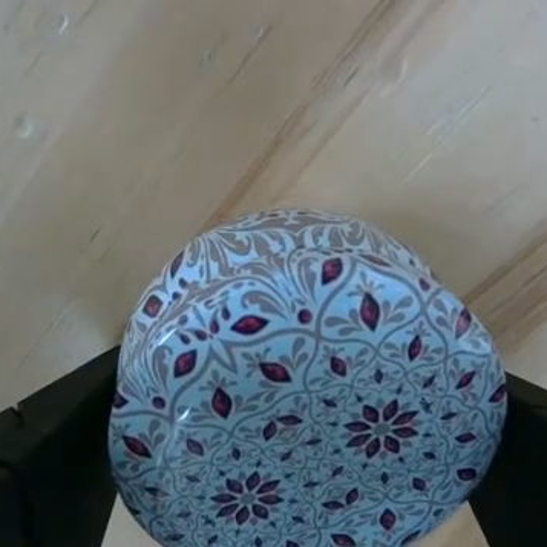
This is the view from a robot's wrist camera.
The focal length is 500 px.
Operator: Compute the distance between the fingertips and the round patterned jar at x=313, y=382. Report lengths in cm. Format: JSON
Robot: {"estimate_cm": 4.1}
